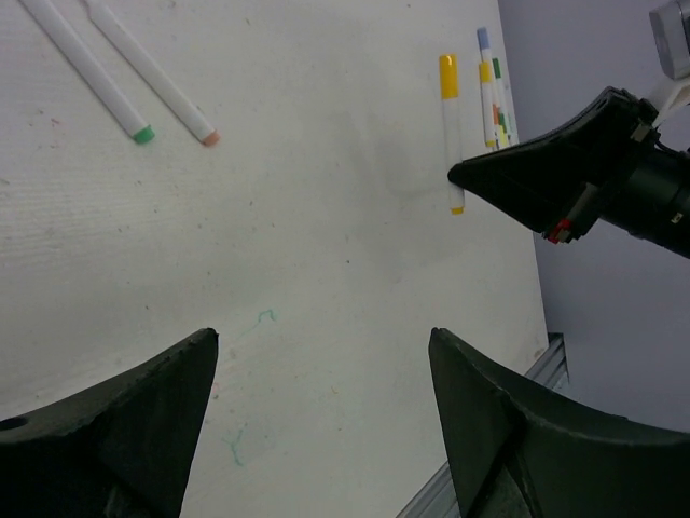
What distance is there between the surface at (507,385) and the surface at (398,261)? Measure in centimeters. I'd say 33.6 cm.
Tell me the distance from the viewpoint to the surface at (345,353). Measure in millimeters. About 362 mm from the camera.
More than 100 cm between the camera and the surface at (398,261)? No
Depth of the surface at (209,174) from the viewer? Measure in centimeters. Somewhere near 27.9 cm.
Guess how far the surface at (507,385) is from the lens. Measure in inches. Looks like 3.6 in.
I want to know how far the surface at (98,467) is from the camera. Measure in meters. About 0.073 m.
